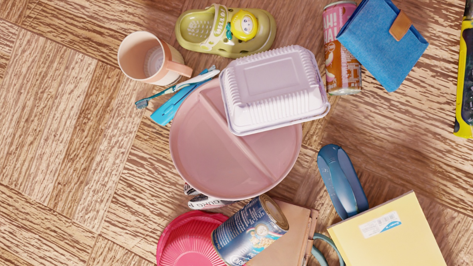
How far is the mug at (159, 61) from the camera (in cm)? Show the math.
Opposite edges: (125, 37), (189, 77)
True size parallel to the image plane ≈ 13.5 cm
Apparent size = √((189 - 125)² + (77 - 37)²) = 75 px
Focal length ≈ 340 px
Depth = focal length × true size / apparent size = 340 × 13.5 / 75 = 61.2 cm
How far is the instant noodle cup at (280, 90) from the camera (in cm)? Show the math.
Opposite edges: (222, 100), (321, 77)
True size parallel to the image plane ≈ 16.8 cm
Apparent size = √((321 - 222)² + (100 - 77)²) = 102 px
Depth = focal length × true size / apparent size = 340 × 16.8 / 102 = 56.0 cm
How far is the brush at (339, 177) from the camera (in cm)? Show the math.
Opposite edges: (326, 145), (355, 214)
True size parallel to the image plane ≈ 12.6 cm
Apparent size = √((355 - 326)² + (214 - 145)²) = 75 px
Depth = focal length × true size / apparent size = 340 × 12.6 / 75 = 57.1 cm
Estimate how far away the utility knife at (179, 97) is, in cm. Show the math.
Opposite edges: (155, 122), (213, 65)
True size parallel to the image plane ≈ 15.5 cm
Apparent size = √((213 - 155)² + (122 - 65)²) = 81 px
Depth = focal length × true size / apparent size = 340 × 15.5 / 81 = 65.1 cm
